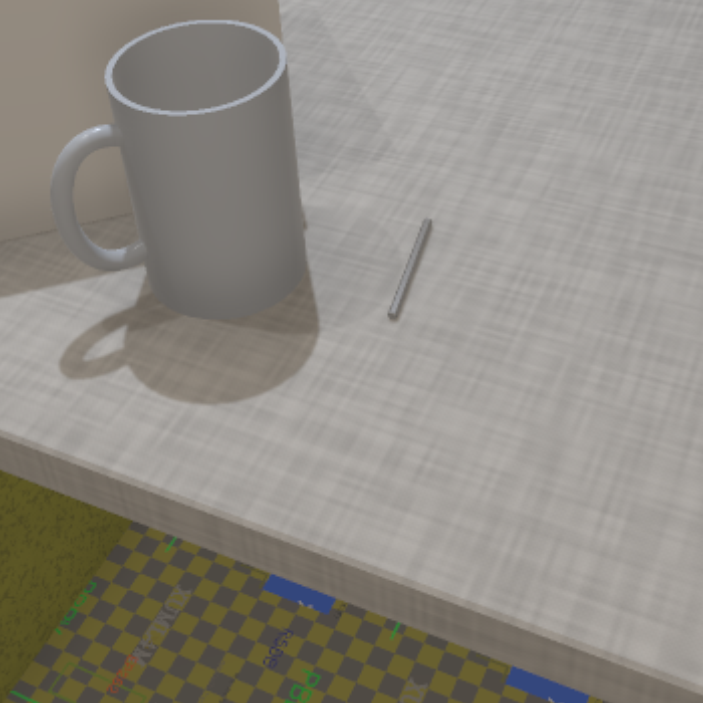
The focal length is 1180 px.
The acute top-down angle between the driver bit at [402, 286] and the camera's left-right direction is 74 degrees.
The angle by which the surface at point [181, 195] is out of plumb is 0 degrees.
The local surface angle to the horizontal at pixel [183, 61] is 90 degrees.
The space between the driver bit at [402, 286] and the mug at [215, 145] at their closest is 47 millimeters.
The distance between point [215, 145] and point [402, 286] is 121 millimeters.
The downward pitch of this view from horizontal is 45 degrees.
